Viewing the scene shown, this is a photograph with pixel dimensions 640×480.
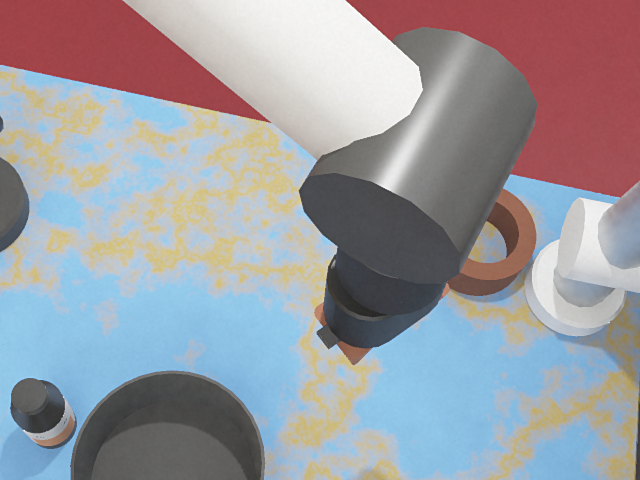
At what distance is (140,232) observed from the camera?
1.00 meters

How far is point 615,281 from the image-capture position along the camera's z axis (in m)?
0.89

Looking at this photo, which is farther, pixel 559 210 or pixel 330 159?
pixel 559 210

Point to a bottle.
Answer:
(42, 413)

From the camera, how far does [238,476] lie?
907mm

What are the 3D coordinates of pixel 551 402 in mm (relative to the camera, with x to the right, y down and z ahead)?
(242, 170, 970)

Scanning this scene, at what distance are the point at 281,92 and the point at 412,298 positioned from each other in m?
0.18

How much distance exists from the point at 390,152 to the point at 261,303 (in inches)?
22.81

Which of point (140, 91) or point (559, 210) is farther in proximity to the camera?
point (140, 91)

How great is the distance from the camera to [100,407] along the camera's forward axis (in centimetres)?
83.6

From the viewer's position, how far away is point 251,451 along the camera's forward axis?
0.92 m

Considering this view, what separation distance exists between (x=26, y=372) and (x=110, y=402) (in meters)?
0.13

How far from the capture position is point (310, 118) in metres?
0.43

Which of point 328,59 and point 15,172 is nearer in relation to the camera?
point 328,59

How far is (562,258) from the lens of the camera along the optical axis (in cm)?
92.0

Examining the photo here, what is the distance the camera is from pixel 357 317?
1.894 ft

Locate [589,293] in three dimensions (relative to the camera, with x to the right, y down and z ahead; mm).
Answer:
(274, 54, 943)

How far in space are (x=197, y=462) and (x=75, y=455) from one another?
0.14 metres
